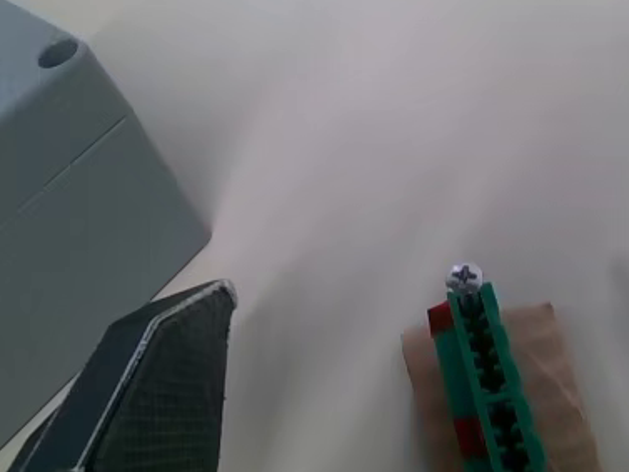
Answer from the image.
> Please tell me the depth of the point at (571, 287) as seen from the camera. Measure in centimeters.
12.4 cm
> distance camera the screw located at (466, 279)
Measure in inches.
4.4 in
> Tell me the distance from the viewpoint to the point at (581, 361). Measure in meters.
0.115 m
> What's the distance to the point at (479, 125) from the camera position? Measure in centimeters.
15.3 cm
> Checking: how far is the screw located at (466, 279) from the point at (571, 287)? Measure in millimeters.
27 mm
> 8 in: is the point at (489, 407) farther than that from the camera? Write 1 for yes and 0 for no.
0
